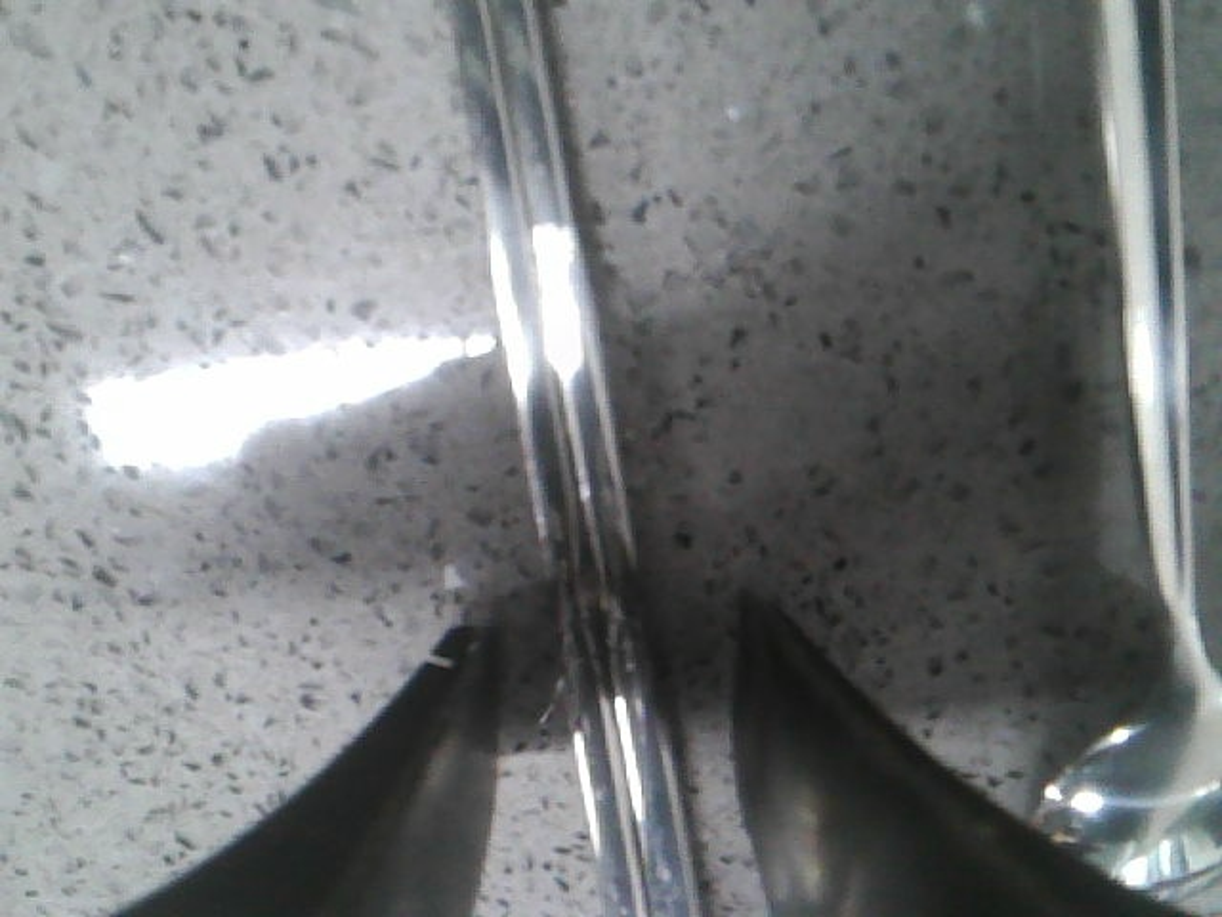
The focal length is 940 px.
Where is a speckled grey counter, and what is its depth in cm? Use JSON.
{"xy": [251, 213], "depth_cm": 10.7}
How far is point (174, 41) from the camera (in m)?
0.10
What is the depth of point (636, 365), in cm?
11.2
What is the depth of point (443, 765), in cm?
8.7
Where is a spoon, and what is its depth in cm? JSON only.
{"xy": [1156, 480], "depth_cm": 11.7}
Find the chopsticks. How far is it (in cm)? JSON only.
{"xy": [575, 480], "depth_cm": 11.7}
